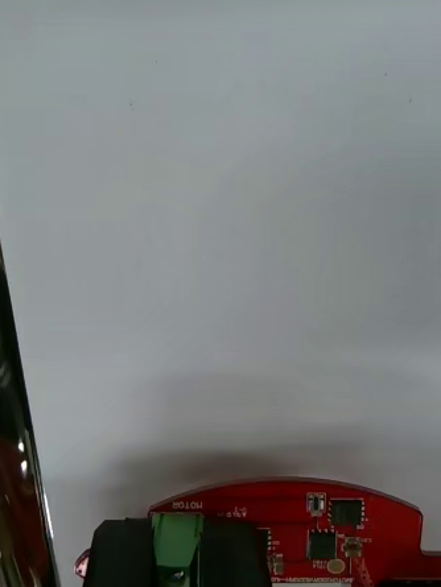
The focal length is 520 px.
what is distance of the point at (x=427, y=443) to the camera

12.6 centimeters

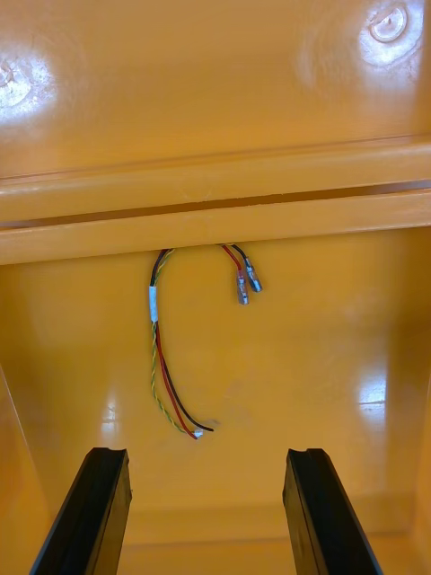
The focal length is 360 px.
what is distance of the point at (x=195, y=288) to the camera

22.7 centimeters

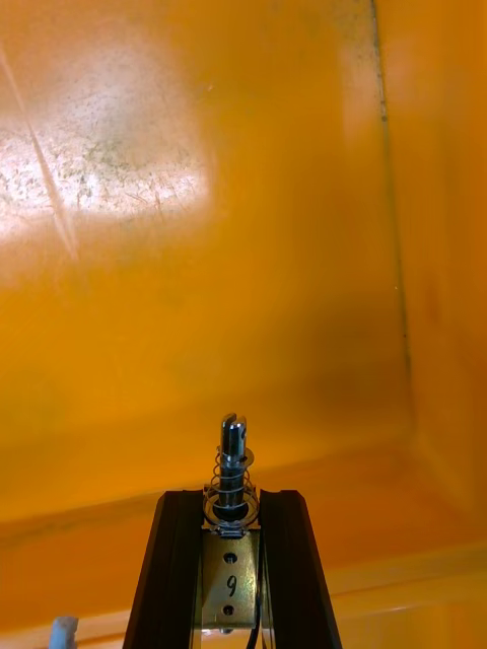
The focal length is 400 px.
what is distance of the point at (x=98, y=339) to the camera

20.4 centimeters

